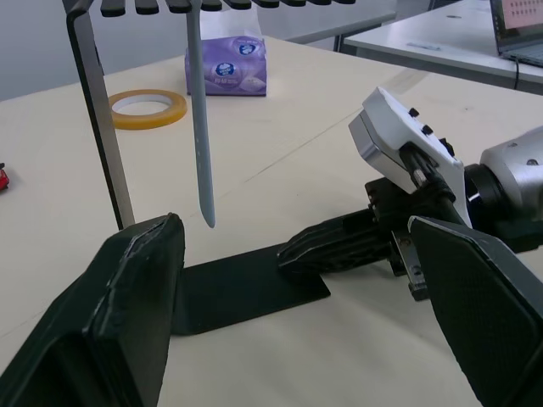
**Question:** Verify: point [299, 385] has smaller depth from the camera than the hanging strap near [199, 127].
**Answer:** no

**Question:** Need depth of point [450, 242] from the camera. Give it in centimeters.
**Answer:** 7.8

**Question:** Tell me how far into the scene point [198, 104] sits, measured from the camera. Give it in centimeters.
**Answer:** 13.6

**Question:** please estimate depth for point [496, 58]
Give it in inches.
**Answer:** 30.5

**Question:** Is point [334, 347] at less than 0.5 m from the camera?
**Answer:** yes

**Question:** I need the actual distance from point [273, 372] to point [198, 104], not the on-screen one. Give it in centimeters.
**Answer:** 14.3

